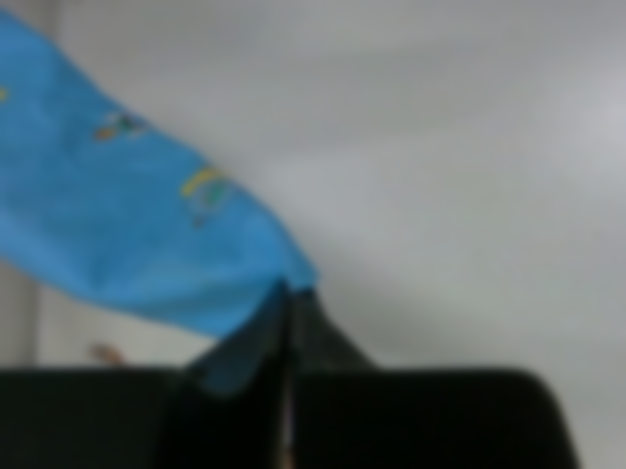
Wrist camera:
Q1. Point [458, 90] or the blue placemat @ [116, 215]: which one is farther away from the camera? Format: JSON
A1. {"estimate": "point [458, 90]"}

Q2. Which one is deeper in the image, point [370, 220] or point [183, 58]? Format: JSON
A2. {"estimate": "point [183, 58]"}

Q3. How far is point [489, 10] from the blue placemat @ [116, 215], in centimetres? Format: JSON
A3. {"estimate_cm": 34.6}

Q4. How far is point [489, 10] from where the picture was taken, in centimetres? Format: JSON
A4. {"estimate_cm": 37.1}

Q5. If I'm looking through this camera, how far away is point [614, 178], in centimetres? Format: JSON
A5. {"estimate_cm": 32.2}

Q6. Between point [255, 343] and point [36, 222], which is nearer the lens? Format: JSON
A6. {"estimate": "point [255, 343]"}

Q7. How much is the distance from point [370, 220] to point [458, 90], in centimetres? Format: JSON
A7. {"estimate_cm": 13.9}

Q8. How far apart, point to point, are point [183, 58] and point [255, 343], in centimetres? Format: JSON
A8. {"estimate_cm": 57.6}

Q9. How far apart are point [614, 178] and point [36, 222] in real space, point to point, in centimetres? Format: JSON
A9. {"estimate_cm": 36.1}

